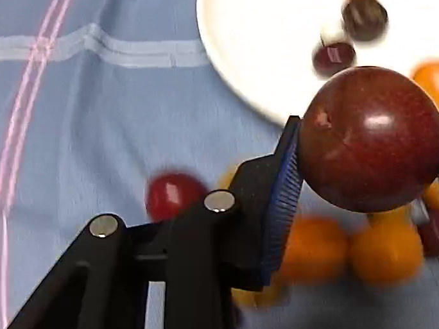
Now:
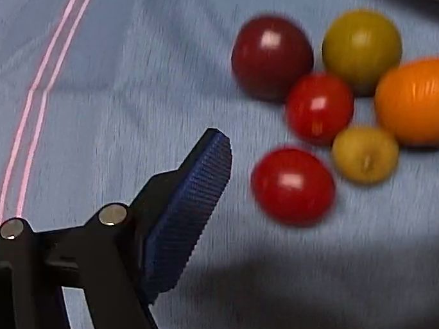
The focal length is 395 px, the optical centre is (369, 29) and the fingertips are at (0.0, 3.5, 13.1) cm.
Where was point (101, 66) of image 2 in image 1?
[44, 195]
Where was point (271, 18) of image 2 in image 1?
[170, 177]
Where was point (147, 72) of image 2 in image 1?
[81, 206]
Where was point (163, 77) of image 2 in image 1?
[95, 212]
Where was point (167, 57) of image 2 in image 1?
[95, 191]
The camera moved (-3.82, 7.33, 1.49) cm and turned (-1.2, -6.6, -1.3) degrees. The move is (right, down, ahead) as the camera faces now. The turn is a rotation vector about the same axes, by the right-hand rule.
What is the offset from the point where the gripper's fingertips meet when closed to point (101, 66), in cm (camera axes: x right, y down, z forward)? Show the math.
Same point in image 1: (44, 195)
Lens distortion: too large to triangulate
Estimated depth ≈ 17.5 cm
Right of the camera ≈ -14.3 cm
Down from the camera ≈ 2.0 cm
Offset = (right, down, depth) - fingertips = (-14.3, 2.0, 17.5) - (0.0, 3.5, 13.1) = (-14.3, -1.5, 4.4) cm
Between the fingers? no
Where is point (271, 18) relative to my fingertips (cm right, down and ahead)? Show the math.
Same point in image 1: (170, 177)
Lens distortion: too large to triangulate
Estimated depth ≈ 16.8 cm
Right of the camera = (x - centre x) · depth / focal length = (271 - 369) · 16.8 / 395 = -4.2 cm
Down from the camera = (y - centre y) · depth / focal length = (18 - 29) · 16.8 / 395 = -0.5 cm
Offset = (right, down, depth) - fingertips = (-4.2, -0.5, 16.8) - (0.0, 3.5, 13.1) = (-4.2, -4.0, 3.7) cm
Between the fingers? no
